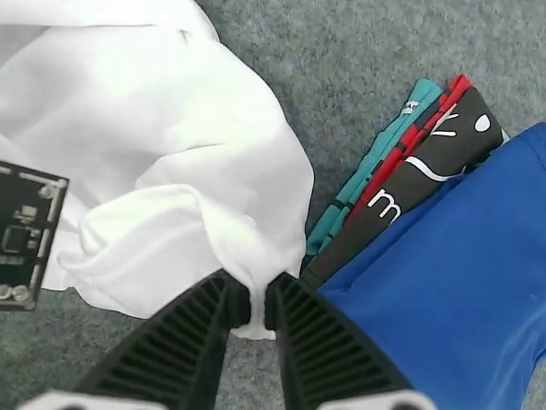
How distant is the spot at pixel (316, 394) from the spot at pixel (365, 160)?
1: 30.6 cm 2: 20.3 cm
2

How far is the blue shirt at (458, 279) from the spot at pixel (279, 9)?
1: 12.4 cm 2: 18.4 cm 3: 27.3 cm
2

Figure out whether the spot at pixel (316, 394) or the spot at pixel (365, 160) is nearer the camera.
1: the spot at pixel (365, 160) 2: the spot at pixel (316, 394)
2

does the blue shirt at (458, 279) exceed 40 cm in distance from the camera
1: Yes 2: No
2

what depth is the spot at pixel (479, 392) at
1: 31.0 cm 2: 21.6 cm
2

Farther one, the spot at pixel (279, 9) or the spot at pixel (62, 300)?
1: the spot at pixel (279, 9) 2: the spot at pixel (62, 300)
1

